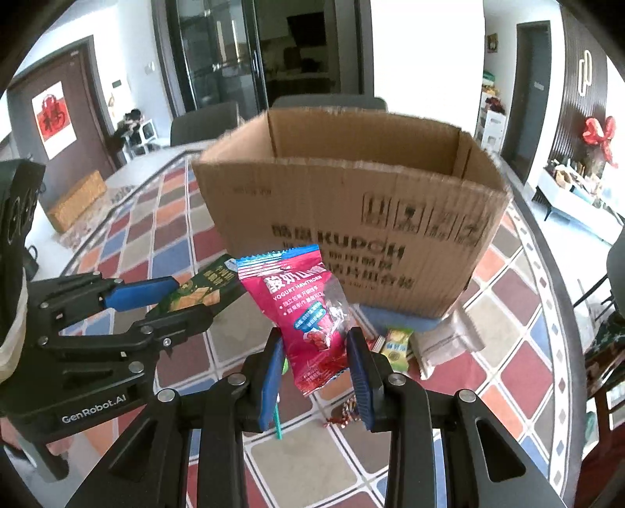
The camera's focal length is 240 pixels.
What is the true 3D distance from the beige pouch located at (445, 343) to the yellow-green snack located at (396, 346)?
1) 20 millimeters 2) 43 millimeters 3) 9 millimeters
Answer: 2
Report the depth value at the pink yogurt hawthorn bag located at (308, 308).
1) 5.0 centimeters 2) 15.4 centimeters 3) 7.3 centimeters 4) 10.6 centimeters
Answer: 4
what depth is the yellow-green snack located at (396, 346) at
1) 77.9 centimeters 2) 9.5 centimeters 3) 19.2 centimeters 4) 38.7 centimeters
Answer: 3
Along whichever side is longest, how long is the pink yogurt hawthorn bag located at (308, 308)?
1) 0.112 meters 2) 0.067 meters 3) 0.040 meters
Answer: 2
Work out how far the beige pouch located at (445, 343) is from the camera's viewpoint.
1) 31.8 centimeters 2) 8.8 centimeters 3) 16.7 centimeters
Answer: 3
